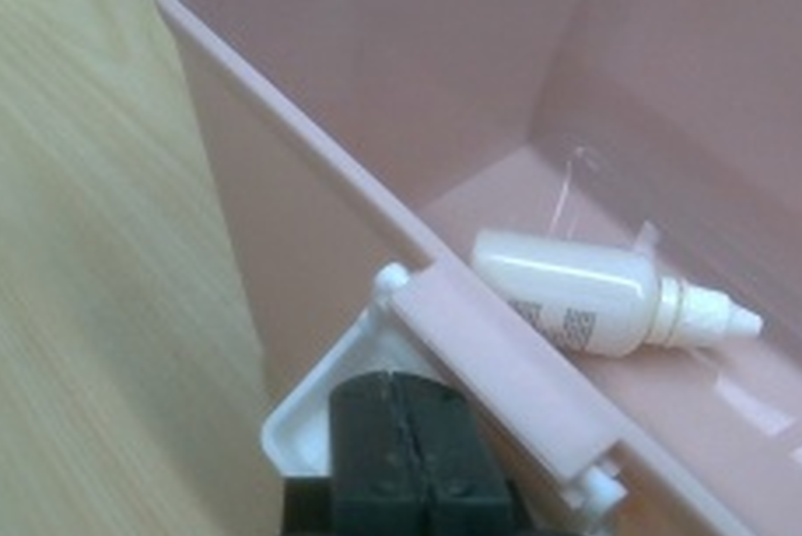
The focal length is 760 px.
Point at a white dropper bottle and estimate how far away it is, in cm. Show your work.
Location: (600, 289)
Endpoints: (607, 356), (622, 252)
Apparent span = sqrt((622 - 607)^2 + (356 - 252)^2) = 105 px
Actual span ≈ 3.0 cm
Depth = focal length * actual span / apparent span = 760 * 3.0 / 105 = 21.7 cm
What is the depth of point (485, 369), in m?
0.092
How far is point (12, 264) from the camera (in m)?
0.265
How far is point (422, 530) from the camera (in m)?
0.075
